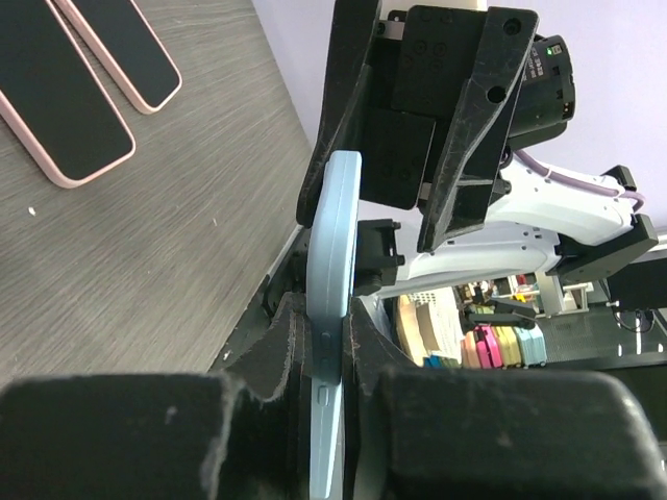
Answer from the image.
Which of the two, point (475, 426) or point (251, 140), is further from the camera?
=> point (251, 140)
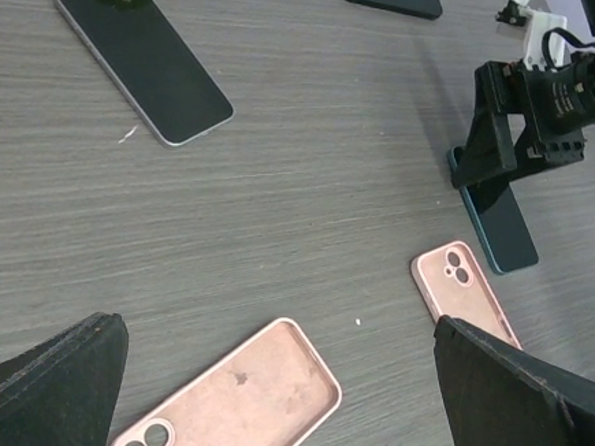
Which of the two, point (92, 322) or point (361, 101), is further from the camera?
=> point (361, 101)
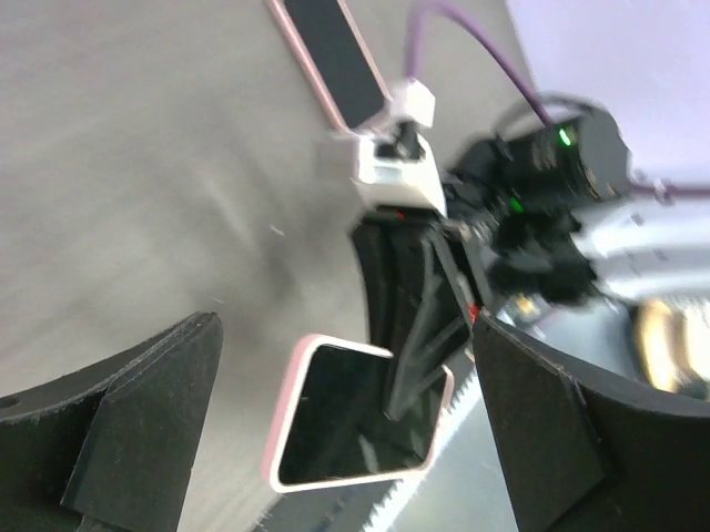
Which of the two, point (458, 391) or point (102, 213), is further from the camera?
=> point (458, 391)
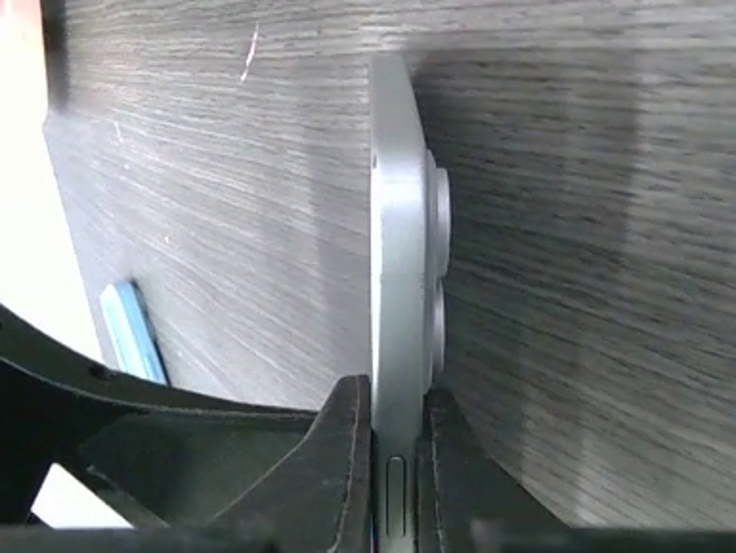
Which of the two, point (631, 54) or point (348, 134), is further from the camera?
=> point (348, 134)
